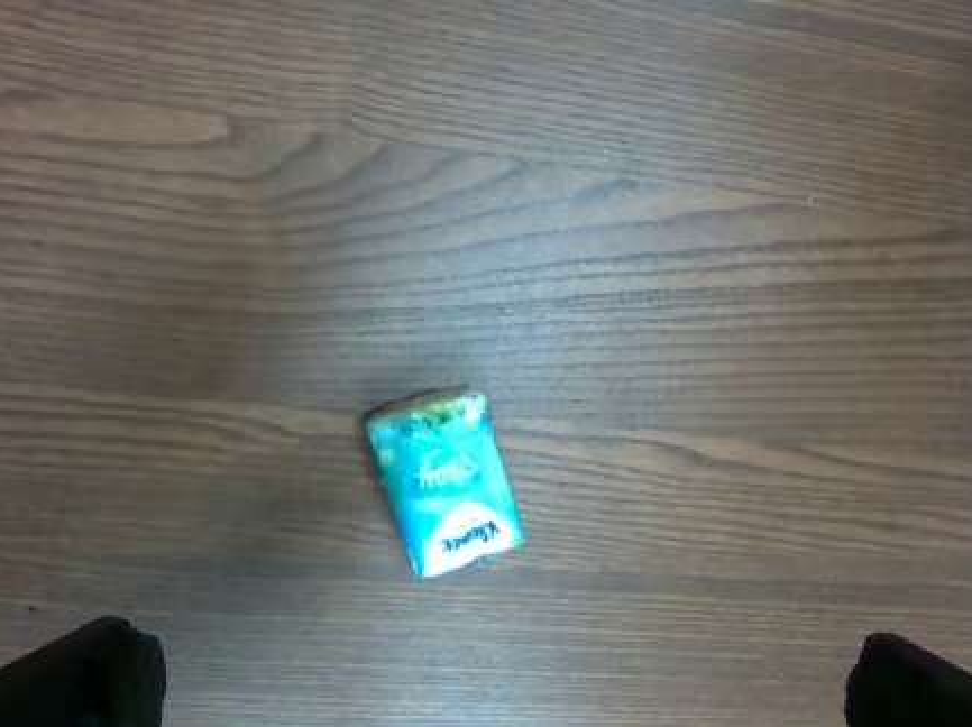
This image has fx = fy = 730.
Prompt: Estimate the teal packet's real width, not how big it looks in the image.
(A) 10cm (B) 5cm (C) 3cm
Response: (B) 5cm

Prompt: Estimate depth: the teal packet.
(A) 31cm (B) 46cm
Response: (A) 31cm

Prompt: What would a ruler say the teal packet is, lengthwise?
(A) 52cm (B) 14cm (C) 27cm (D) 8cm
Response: (D) 8cm

